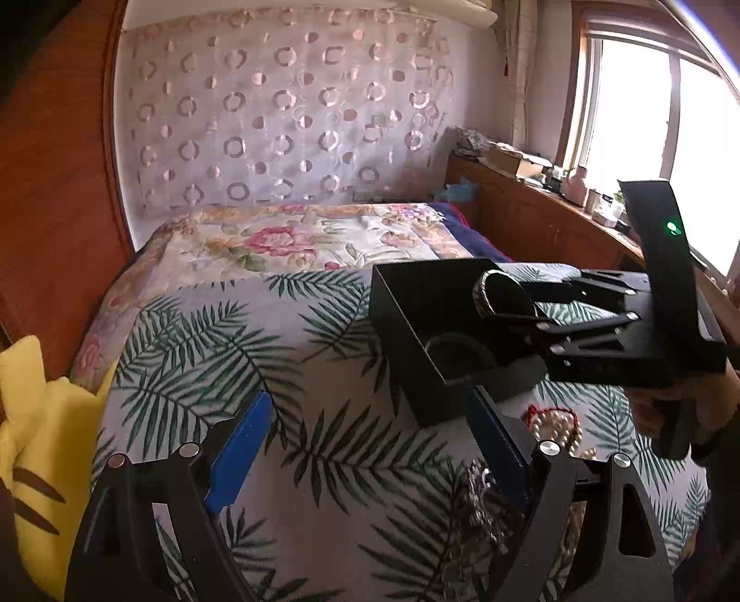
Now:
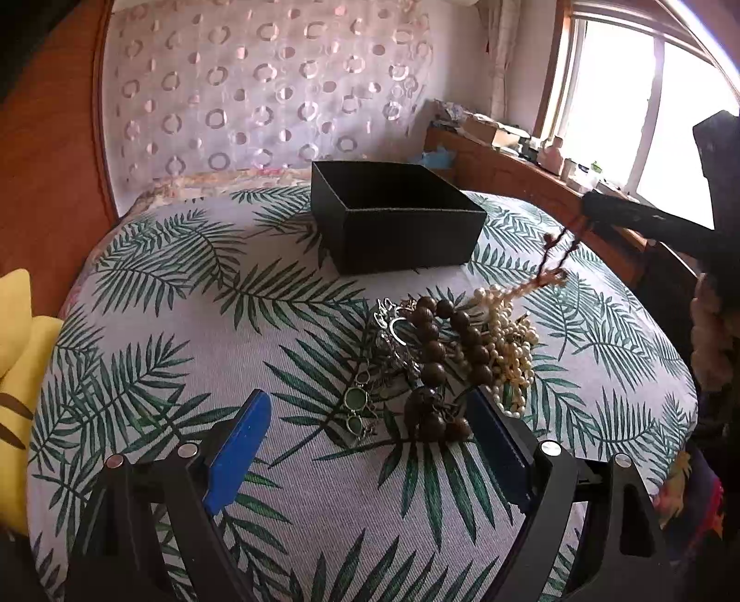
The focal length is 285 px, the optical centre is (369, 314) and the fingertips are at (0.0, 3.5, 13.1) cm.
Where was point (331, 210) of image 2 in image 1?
[402, 340]
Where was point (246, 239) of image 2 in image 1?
[300, 365]
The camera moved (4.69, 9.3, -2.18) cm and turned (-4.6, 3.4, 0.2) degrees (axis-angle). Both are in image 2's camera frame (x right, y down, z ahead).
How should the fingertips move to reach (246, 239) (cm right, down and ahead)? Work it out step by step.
Same point in image 1: (300, 365)
Lens distortion: too large to triangulate
Depth by eye ≈ 24.1 cm
Right of the camera ≈ -11.5 cm
Down from the camera ≈ -7.0 cm
From the fingertips = (right, down, depth) - fingertips = (-11.5, -7.0, 24.1) - (0.0, 3.5, 13.1) = (-11.5, -10.5, 11.0) cm
Between the fingers? no
